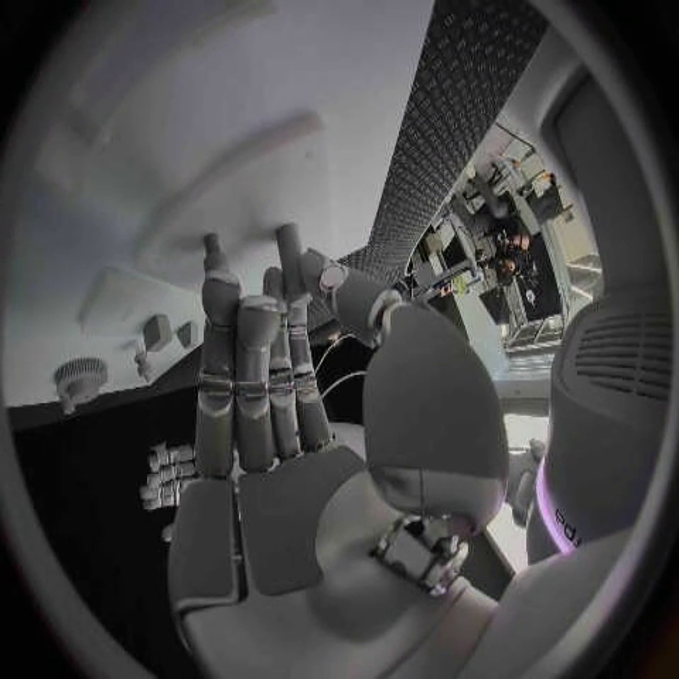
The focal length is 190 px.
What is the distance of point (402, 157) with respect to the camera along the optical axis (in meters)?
0.11

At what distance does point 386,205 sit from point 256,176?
13.4 centimetres

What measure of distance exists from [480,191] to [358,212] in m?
2.31

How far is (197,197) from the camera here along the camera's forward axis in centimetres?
6.1

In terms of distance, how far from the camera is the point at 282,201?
9.4 centimetres

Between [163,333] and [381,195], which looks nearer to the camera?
[163,333]

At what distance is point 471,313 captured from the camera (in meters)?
2.39

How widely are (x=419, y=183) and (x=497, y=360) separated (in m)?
3.49

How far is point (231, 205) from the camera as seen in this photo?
7.6 centimetres

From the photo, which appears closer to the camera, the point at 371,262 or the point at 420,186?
the point at 420,186

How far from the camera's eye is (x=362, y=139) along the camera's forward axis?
0.08 m

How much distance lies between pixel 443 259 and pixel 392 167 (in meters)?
1.45

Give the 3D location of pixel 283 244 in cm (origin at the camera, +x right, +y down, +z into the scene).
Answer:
(-3.1, -4.7, 11.0)

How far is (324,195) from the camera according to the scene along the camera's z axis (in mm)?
109

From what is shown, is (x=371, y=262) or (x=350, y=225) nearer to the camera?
(x=350, y=225)

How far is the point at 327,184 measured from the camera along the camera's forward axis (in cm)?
10.1

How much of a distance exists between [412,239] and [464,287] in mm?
1114

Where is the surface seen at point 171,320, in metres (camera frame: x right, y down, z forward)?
(-0.134, -0.012, 0.123)

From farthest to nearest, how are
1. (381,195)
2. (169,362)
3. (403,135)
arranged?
(169,362)
(381,195)
(403,135)

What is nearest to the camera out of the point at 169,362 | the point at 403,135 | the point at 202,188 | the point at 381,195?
the point at 202,188

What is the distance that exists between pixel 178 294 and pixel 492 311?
10.403 feet

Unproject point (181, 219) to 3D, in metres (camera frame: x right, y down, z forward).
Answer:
(-0.071, -0.044, 0.064)

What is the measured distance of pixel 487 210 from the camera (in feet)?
4.92
